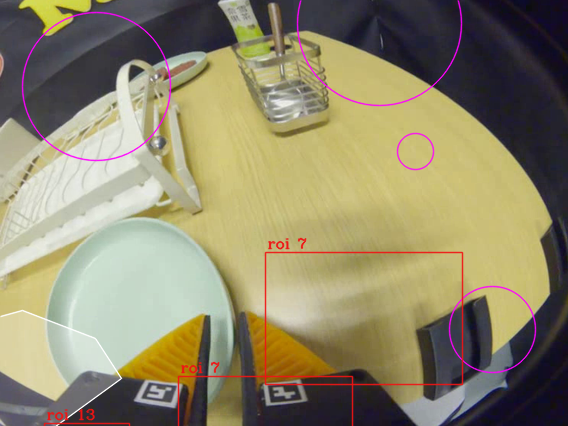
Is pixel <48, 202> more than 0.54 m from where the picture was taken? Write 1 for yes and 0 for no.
0
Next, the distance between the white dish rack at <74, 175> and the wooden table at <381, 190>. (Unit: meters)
Roughly 0.426 m.
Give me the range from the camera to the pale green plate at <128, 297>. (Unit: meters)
The depth is 0.161 m.
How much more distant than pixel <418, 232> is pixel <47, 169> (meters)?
My estimate is 0.145 m.
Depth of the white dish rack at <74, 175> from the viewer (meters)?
Approximately 0.285 m.
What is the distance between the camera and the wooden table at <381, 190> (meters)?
Close to 0.201 m.
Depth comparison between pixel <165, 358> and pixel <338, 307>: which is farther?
Pixel <338, 307>.
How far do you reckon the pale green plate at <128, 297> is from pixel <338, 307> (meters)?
I'd say 0.163 m.
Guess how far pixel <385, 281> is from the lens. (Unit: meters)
0.155 m or so.
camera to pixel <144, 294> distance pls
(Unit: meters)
Approximately 0.162 m.
